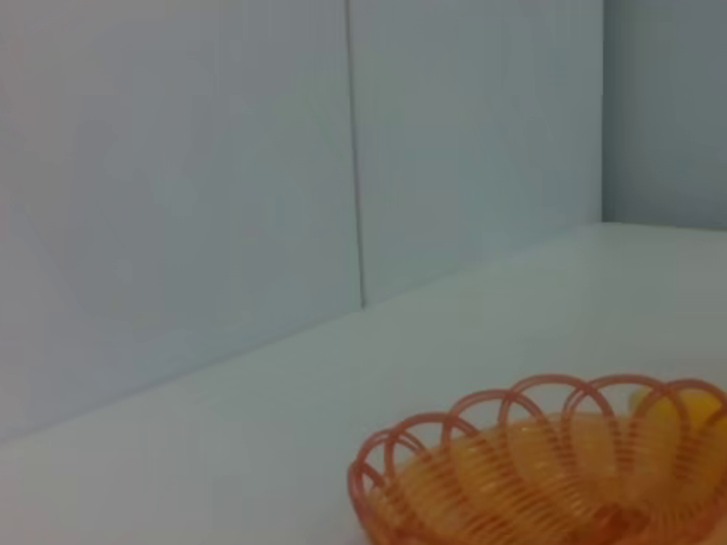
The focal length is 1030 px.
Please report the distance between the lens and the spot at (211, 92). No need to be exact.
About 59 centimeters.
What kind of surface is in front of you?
It is a smooth, pale, flat surface next to pale wall panels.
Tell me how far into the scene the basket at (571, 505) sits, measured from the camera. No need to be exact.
About 42 centimeters.
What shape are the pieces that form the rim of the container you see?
They are rounded, overlapping loops.
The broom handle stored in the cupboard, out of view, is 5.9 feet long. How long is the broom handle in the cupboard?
The broom handle is 5.9 feet long.
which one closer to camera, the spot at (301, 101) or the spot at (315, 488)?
The spot at (315, 488).
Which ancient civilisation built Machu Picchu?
Machu Picchu was built by the Inca civilisation.
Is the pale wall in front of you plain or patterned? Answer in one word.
Plain
